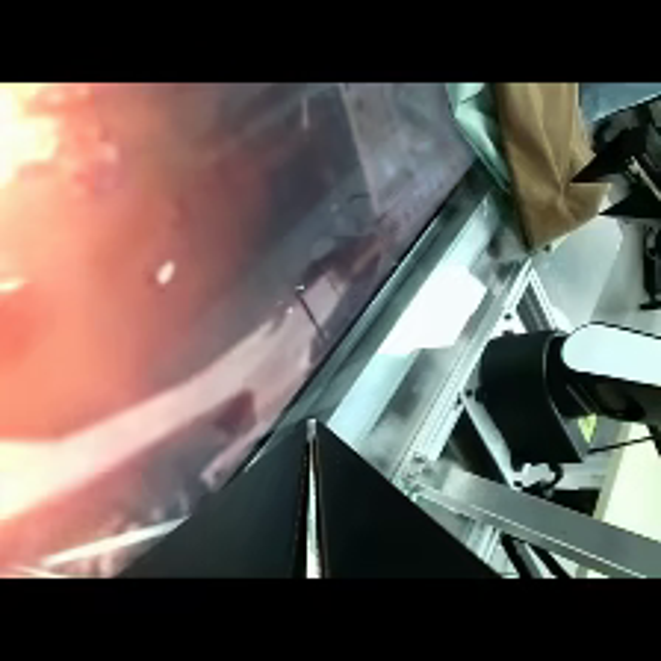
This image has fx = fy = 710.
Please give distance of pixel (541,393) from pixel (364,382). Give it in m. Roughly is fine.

0.19 meters.

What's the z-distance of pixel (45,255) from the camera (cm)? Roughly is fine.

43 centimeters.

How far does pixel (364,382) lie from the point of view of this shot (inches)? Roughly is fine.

25 inches.

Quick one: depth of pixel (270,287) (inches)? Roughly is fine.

22 inches.

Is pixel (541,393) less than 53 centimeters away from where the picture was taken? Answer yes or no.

No.

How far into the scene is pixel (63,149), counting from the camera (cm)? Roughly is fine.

45 centimeters.

